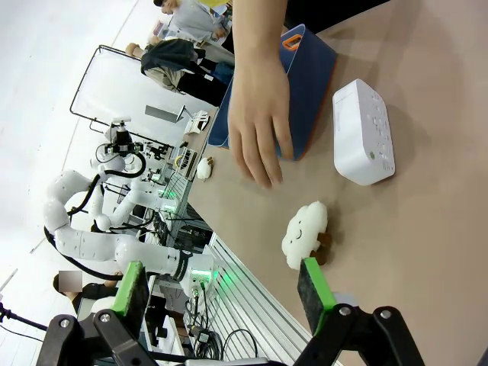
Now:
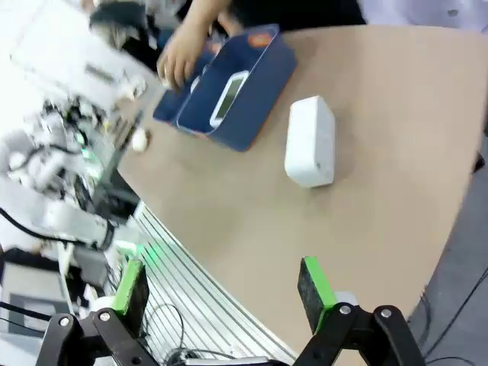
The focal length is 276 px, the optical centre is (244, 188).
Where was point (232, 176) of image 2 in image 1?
[291, 187]
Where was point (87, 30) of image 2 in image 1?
[141, 75]
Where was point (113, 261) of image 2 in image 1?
[189, 289]
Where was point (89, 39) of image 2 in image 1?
[144, 83]
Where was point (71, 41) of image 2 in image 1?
[128, 85]
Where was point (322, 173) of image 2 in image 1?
[378, 164]
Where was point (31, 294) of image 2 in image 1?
hidden
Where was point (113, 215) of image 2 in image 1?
[194, 246]
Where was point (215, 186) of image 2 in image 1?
[275, 201]
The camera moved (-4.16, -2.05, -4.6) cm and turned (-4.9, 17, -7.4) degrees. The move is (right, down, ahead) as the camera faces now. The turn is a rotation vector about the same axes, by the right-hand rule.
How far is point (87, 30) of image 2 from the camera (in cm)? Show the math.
Match in image 1: (141, 75)
Lens distortion: too large to triangulate
Depth ~ 265.3 cm
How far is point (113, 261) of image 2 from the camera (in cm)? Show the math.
Match in image 1: (189, 289)
Lens distortion: too large to triangulate
Depth ~ 100.6 cm
